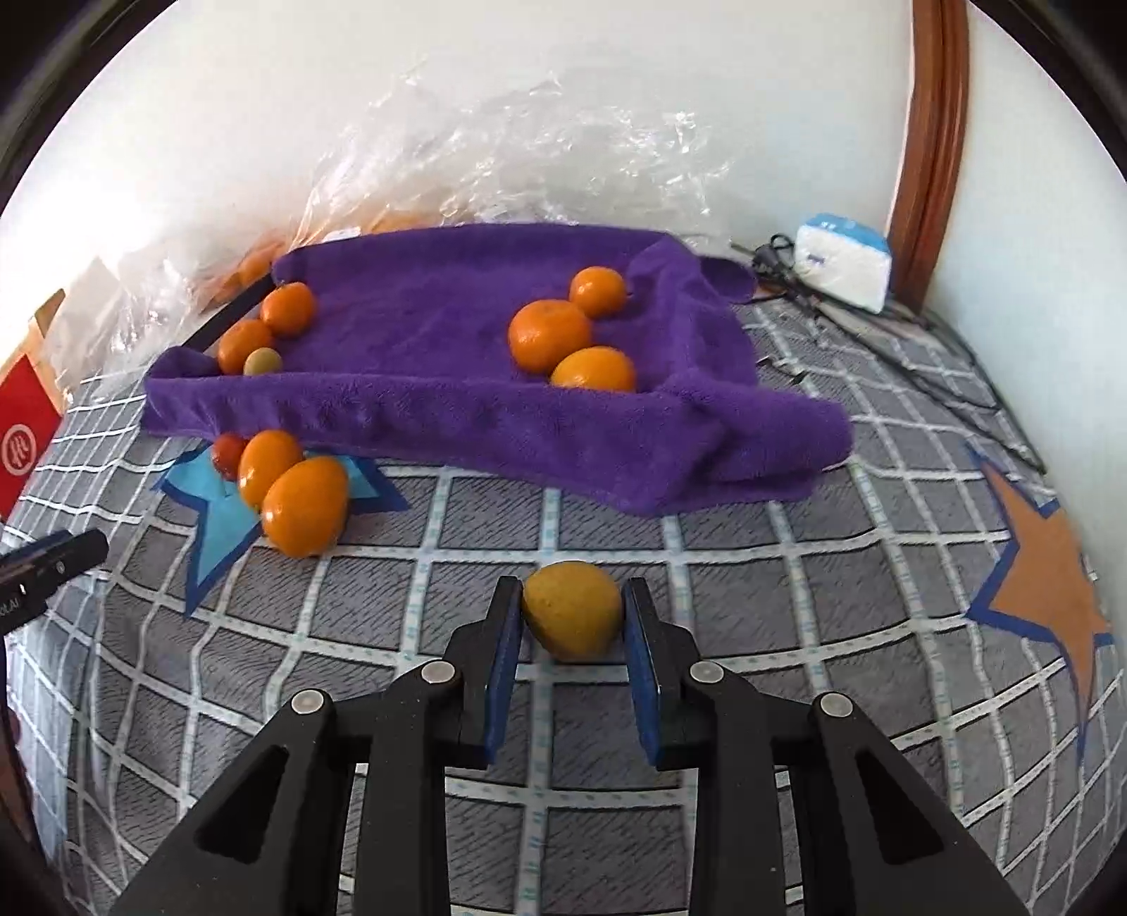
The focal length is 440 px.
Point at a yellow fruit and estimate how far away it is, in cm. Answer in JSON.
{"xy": [573, 619], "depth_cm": 10.3}
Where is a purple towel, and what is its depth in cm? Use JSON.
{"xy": [437, 402], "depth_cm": 15.1}
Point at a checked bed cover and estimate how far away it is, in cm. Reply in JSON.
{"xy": [775, 564], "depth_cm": 13.6}
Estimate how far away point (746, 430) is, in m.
0.14
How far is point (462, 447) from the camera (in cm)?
16.1
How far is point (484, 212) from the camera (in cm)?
30.8
